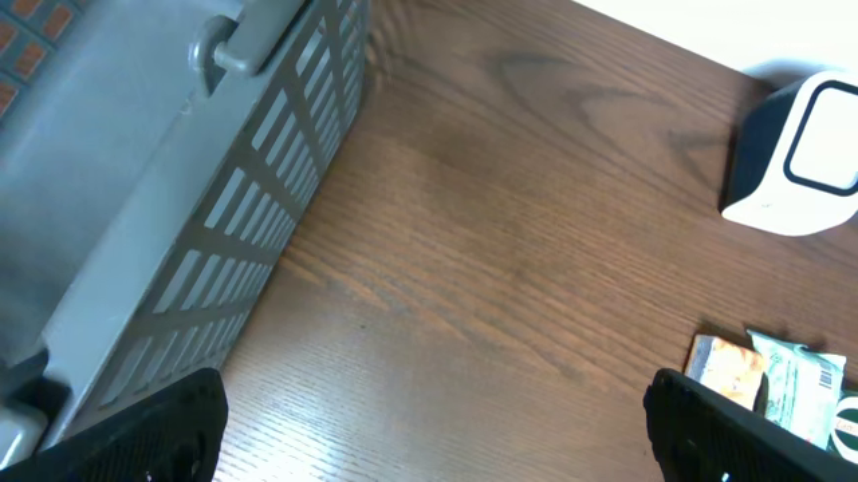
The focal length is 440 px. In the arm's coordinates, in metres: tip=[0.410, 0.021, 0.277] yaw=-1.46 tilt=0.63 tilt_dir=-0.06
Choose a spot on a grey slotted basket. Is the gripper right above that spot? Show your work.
Grey slotted basket: at (243, 193)
Going straight down, the gripper lands at: (391, 335)
Offset right in the image ≈ -0.069 m
Offset up in the image ≈ 0.068 m
Image right, in the arm's axes = (cos(yaw), sin(yaw)) = (cos(-1.46), sin(-1.46)) = (0.111, -0.994)
Image up, in the arm's axes = (-sin(yaw), cos(yaw)) = (0.994, 0.111)
Move = offset right × image right + offset up × image up = -0.069 × (0.111, -0.994) + 0.068 × (0.994, 0.111) = (0.060, 0.076) m
Target = tip + move = (0.410, 0.021) + (0.060, 0.076) = (0.470, 0.097) m
Distance to move = √(0.060² + 0.076²) = 0.097 m
Lined up (within 0.02 m)? 0.097 ≥ 0.02, so no
